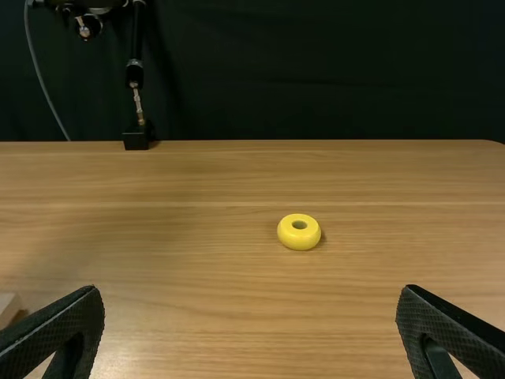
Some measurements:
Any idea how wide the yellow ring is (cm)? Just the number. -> 4.8
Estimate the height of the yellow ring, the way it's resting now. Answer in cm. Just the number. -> 2.2
